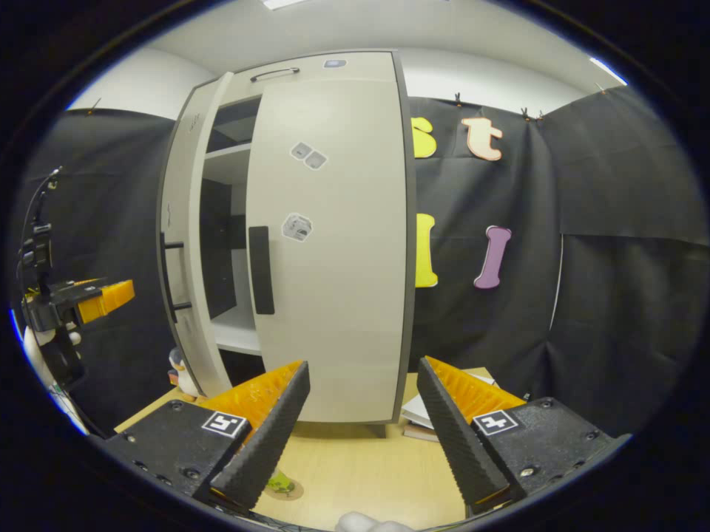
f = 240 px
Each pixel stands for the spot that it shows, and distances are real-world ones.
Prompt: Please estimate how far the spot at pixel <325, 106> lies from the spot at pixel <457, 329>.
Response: Measured in 3D, the distance from the spot at pixel <325, 106> to the spot at pixel <457, 329> is 100.6 centimetres.

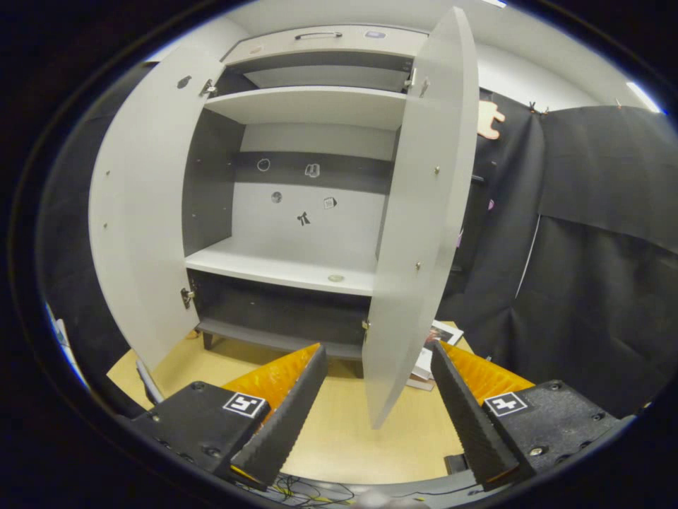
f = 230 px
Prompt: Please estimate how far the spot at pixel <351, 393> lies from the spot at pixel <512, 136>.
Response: Measured in 3D, the distance from the spot at pixel <351, 393> to the spot at pixel <512, 136> is 139.9 centimetres.

